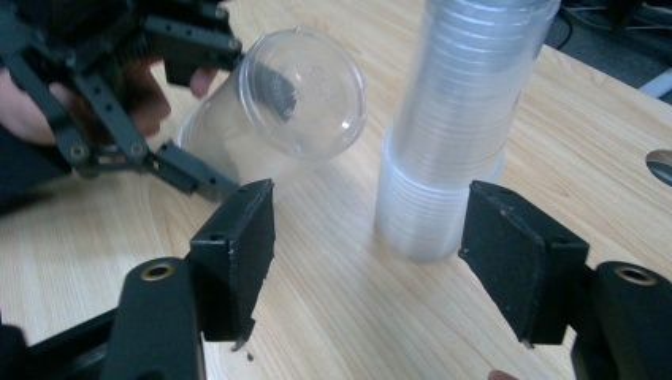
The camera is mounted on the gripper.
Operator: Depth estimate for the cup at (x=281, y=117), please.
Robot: around 12.1 cm
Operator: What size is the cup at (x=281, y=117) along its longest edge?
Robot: around 7.9 cm
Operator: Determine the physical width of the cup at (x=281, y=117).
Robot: around 4.5 cm
